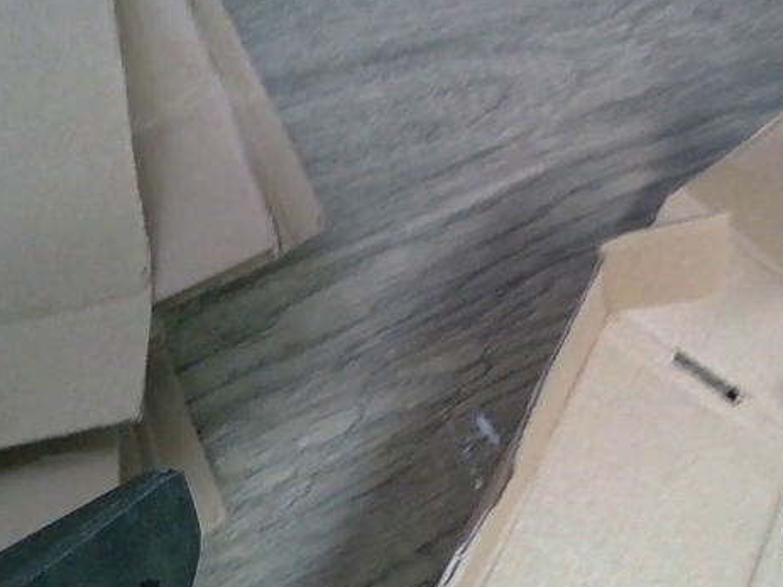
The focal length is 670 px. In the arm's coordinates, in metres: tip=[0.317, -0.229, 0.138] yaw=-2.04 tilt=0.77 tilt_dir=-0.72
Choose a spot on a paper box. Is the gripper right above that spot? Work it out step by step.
Paper box: at (614, 547)
Spot straight below the gripper: (403, 489)
Offset right in the picture ≈ 0.071 m
Offset up in the picture ≈ -0.019 m
Picture right, in the arm's axes = (cos(yaw), sin(yaw)) = (cos(-2.04), sin(-2.04)) = (-0.452, -0.892)
Picture up, in the arm's axes = (-sin(yaw), cos(yaw)) = (0.892, -0.452)
Move = offset right × picture right + offset up × picture up = 0.071 × (-0.452, -0.892) + (-0.019) × (0.892, -0.452) = (-0.049, -0.055) m
New position = tip + move = (0.317, -0.229) + (-0.049, -0.055) = (0.268, -0.284) m
Distance to move = √((-0.049)² + (-0.055)²) = 0.074 m
Lined up (within 0.02 m)? 0.074 ≥ 0.02, so no
